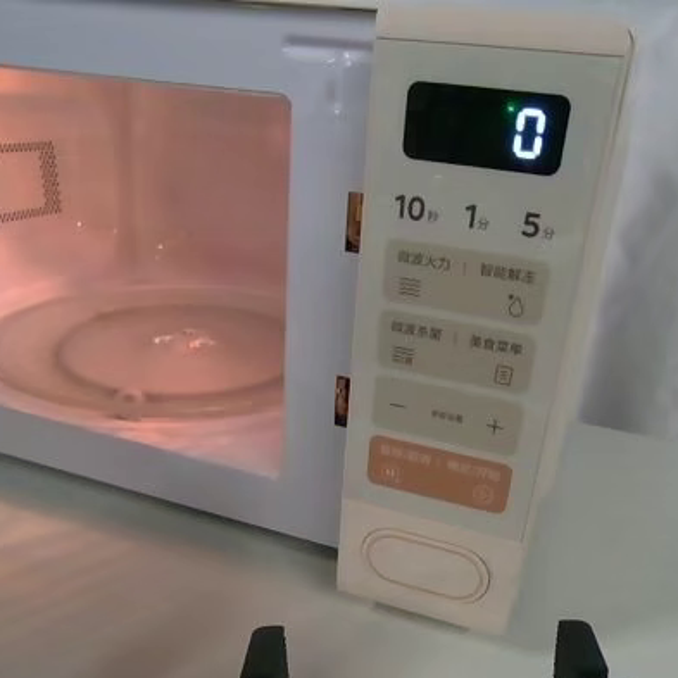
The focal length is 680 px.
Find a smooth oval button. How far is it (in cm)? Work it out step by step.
Position in the image: (414, 561)
Edges: (364, 548), (489, 582)
Size in pixels = sqrt((489 - 364)^2 + (582 - 548)^2) = 130 px
Physical size ≈ 5.6 cm
Distance = focal length * physical size / size in pixels = 680 * 5.6 / 130 = 29.3 cm
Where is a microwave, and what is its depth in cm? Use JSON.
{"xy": [245, 263], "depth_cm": 58.5}
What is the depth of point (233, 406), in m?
0.397
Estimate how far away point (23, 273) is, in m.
0.506
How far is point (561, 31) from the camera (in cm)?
20.2
